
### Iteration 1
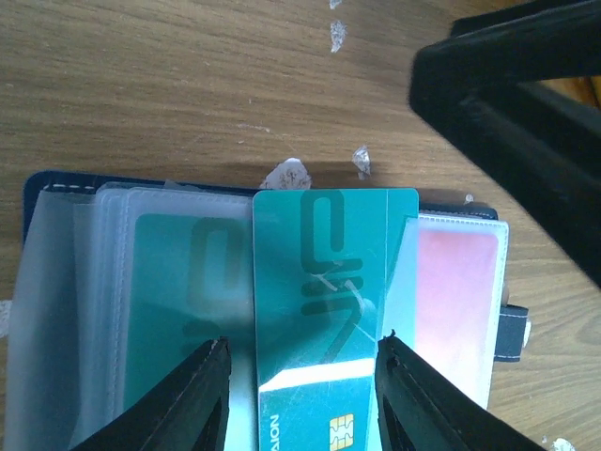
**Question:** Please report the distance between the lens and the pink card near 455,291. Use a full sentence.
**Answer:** From the lens, the pink card near 455,291 is about 12.6 cm away.

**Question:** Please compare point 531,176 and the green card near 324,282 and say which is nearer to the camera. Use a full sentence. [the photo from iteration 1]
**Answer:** Comparing how far point 531,176 and the green card near 324,282 are from the camera, the nearer is point 531,176.


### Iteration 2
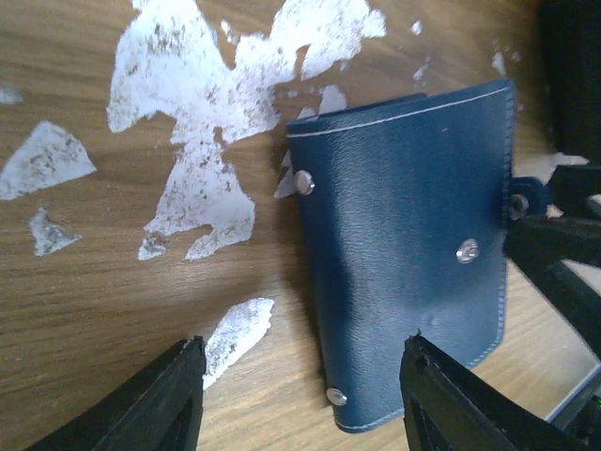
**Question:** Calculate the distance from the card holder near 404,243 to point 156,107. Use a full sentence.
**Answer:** The distance separating the card holder near 404,243 and point 156,107 is roughly 7.5 cm.

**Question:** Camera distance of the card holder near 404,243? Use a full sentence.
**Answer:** The range from the camera to the card holder near 404,243 is 10.9 cm.

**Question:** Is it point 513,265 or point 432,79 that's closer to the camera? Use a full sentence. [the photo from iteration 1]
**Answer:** From the camera's viewpoint, the closer of point 513,265 and point 432,79 is point 432,79.

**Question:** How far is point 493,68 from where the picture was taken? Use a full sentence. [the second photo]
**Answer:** The estimated depth of point 493,68 from the camera is 17.4 cm.

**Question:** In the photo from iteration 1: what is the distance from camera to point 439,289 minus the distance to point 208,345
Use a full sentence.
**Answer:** How much farther point 439,289 is than point 208,345 from the camera: 3.5 cm.

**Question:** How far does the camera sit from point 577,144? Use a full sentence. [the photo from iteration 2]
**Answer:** The range from the camera to point 577,144 is 22.3 cm.

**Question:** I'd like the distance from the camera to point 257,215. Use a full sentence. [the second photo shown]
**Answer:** The distance from the camera to point 257,215 is 10.4 cm.

